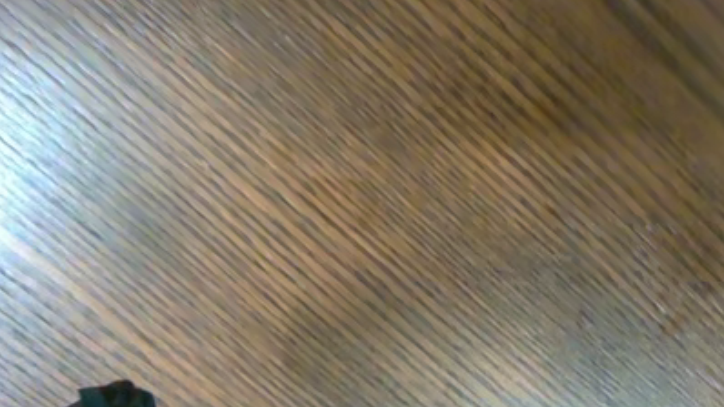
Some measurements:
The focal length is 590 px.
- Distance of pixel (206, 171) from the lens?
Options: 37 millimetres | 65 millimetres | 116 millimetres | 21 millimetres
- 116 millimetres
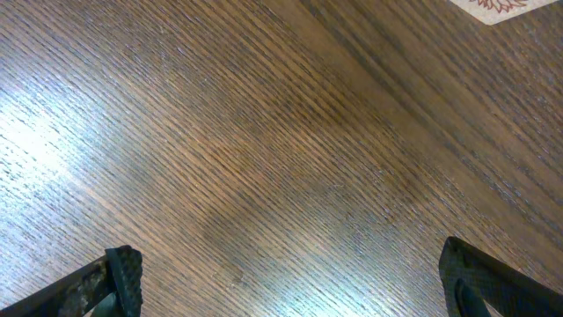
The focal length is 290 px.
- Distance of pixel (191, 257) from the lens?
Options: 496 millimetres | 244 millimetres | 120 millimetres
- 120 millimetres
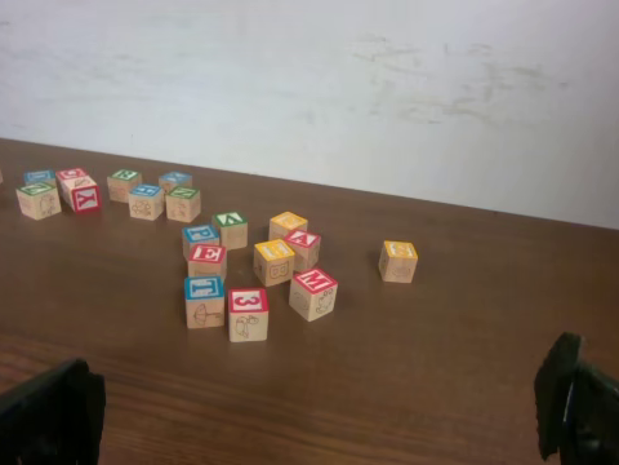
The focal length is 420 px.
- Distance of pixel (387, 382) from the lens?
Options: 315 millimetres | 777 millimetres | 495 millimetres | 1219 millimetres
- 315 millimetres
